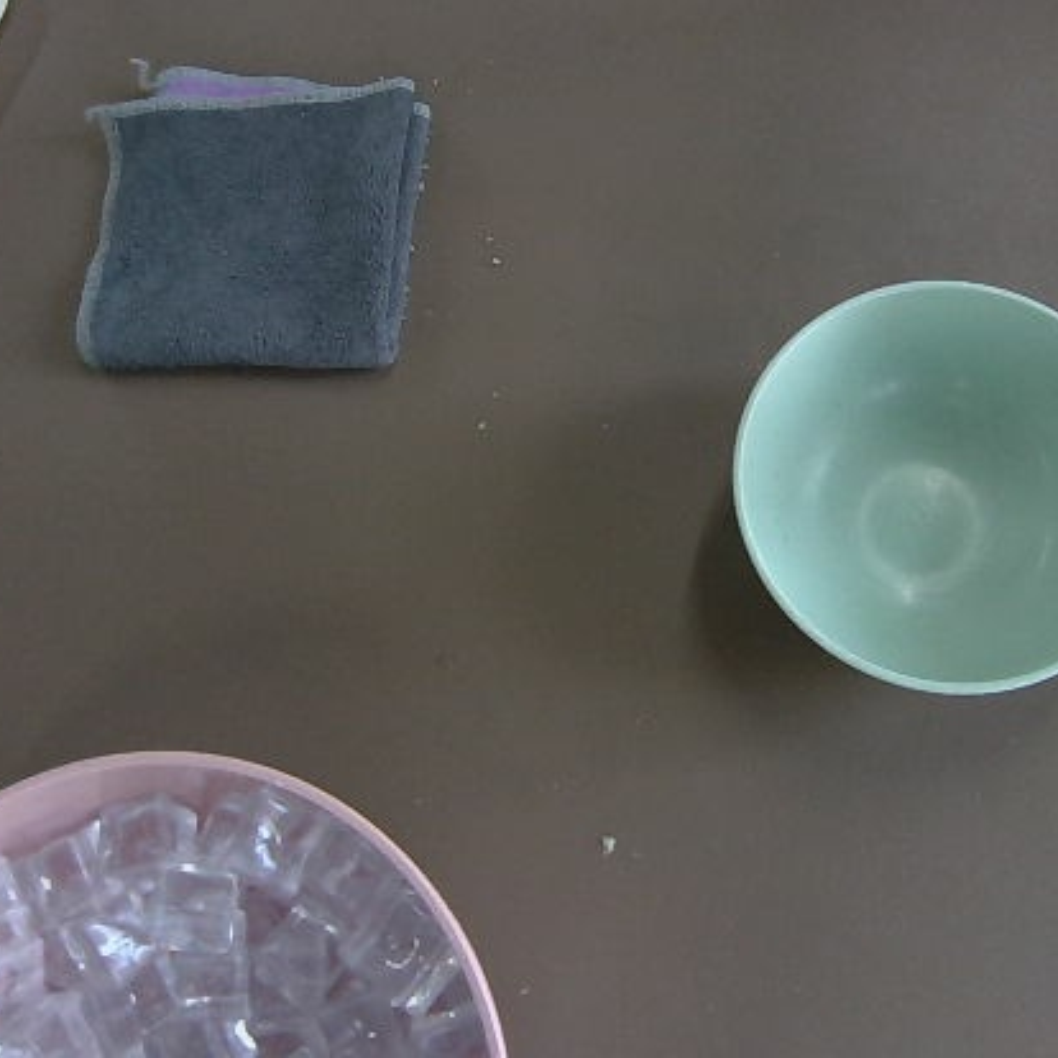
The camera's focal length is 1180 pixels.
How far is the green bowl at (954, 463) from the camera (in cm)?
38.1
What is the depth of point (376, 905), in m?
0.321
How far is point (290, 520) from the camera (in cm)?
44.0
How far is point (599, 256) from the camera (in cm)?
46.5
